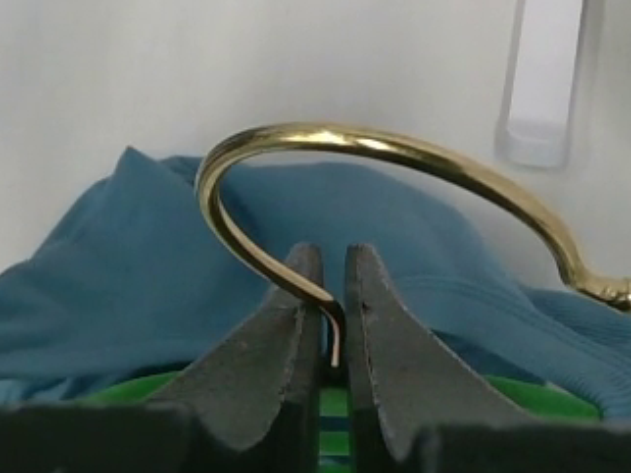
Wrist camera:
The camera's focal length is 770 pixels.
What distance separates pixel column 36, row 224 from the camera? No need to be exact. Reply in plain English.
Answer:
The z-distance from the camera to pixel column 36, row 224 is 0.45 meters.
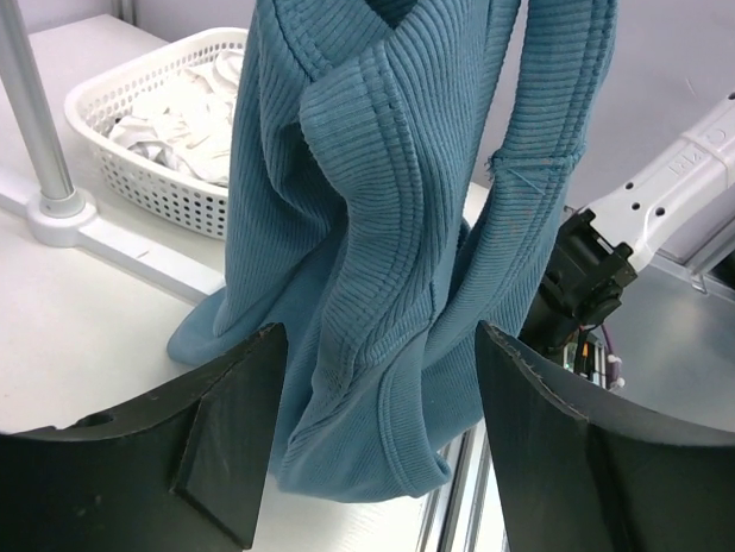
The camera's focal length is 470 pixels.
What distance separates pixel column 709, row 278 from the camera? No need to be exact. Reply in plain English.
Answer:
The z-distance from the camera to pixel column 709, row 278 is 0.72 meters.
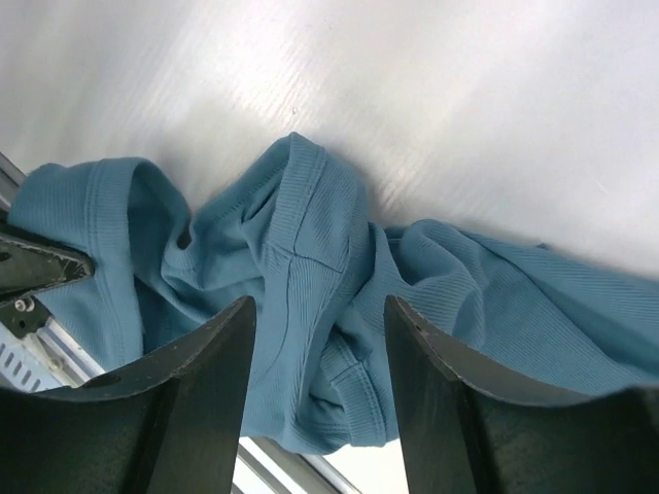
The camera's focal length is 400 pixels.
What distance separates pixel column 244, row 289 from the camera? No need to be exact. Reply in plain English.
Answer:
The z-distance from the camera to pixel column 244, row 289 is 0.25 meters.
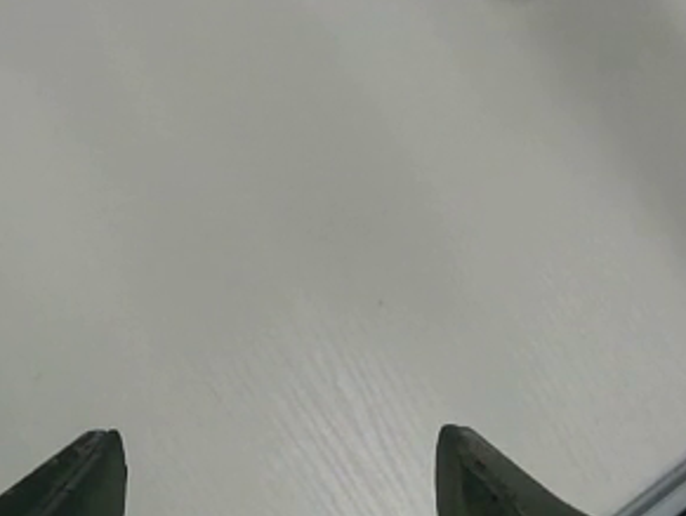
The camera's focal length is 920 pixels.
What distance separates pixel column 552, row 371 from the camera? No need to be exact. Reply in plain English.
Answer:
The z-distance from the camera to pixel column 552, row 371 is 0.41 meters.
